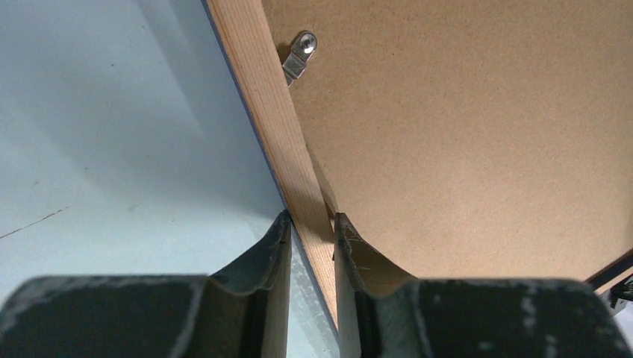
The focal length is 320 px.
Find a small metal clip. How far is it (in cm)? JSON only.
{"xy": [304, 45], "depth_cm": 11.6}
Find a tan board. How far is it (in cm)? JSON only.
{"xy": [462, 97], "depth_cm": 15.1}
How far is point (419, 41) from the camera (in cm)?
13.0
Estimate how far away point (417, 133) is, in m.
0.151
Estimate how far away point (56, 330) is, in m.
0.031
